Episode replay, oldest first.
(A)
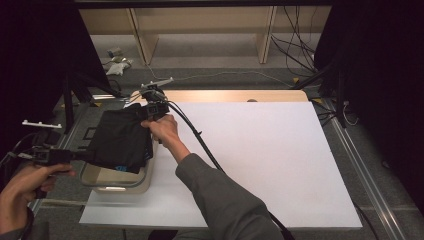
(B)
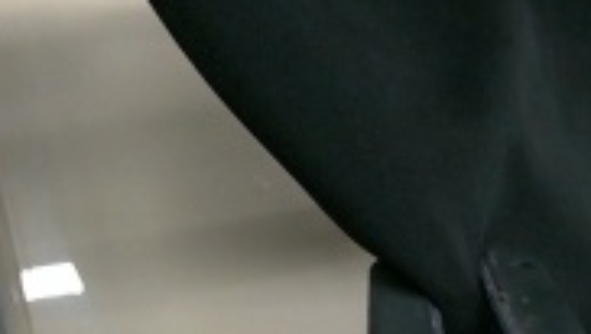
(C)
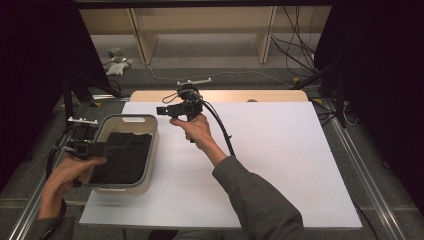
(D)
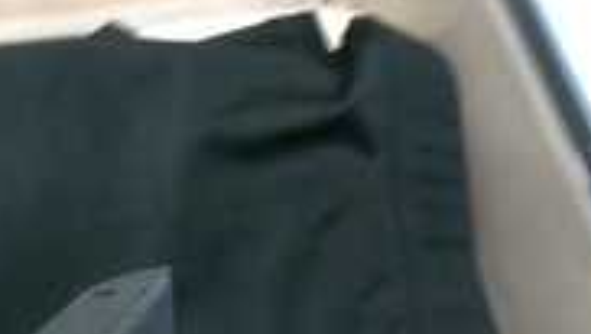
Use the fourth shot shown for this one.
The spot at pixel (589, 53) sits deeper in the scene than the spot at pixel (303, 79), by 8 centimetres.
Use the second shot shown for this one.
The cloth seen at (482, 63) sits 14 centimetres from the camera.
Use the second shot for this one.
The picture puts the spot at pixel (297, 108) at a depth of 10 centimetres.
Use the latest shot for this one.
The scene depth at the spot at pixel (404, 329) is 21 centimetres.
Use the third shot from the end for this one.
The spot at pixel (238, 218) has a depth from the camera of 27 centimetres.
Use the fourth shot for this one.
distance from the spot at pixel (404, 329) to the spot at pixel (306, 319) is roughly 3 centimetres
